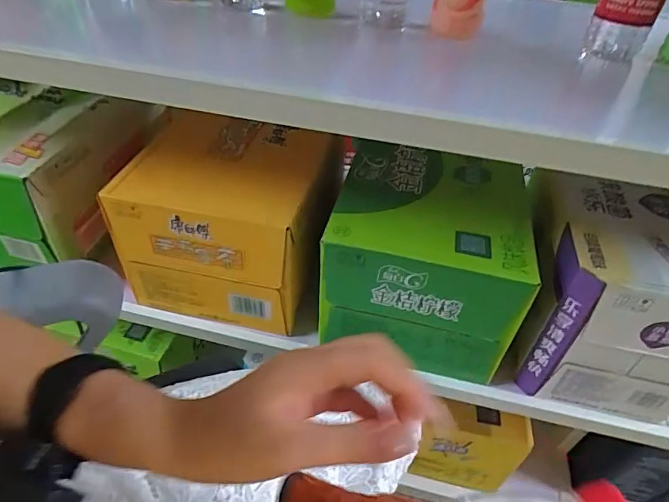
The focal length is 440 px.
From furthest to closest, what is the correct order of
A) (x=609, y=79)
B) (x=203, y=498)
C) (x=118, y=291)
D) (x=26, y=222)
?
1. (x=26, y=222)
2. (x=609, y=79)
3. (x=118, y=291)
4. (x=203, y=498)

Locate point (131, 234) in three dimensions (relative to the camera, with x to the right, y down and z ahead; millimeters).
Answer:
(-261, -21, 572)

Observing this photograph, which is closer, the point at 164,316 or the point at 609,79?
the point at 609,79

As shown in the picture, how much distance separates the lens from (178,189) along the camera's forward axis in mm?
566

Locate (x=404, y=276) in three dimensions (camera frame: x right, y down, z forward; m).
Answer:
(0.081, 0.029, 0.510)

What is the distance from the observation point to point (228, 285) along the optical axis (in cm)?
59.8

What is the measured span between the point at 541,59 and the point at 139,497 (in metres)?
0.615

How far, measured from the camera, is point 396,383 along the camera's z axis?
9.01 inches

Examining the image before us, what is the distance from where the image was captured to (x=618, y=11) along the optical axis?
0.478m

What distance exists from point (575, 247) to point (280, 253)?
0.338 metres

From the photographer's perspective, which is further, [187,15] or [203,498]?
[187,15]

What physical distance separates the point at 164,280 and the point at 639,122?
0.651m

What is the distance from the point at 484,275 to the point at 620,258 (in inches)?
5.84

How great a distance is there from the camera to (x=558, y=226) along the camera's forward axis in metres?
0.541

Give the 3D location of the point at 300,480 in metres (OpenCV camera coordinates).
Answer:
(-0.022, 0.147, 0.285)

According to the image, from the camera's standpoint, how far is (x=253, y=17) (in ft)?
1.838

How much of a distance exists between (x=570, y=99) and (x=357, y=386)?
1.619 ft

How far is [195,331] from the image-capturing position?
0.665 meters

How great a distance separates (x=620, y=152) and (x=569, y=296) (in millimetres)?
201

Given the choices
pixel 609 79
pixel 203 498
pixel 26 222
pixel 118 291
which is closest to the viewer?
pixel 203 498

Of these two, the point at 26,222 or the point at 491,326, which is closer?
the point at 491,326

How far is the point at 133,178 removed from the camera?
58.0 cm

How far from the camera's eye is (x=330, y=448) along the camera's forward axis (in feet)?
0.735
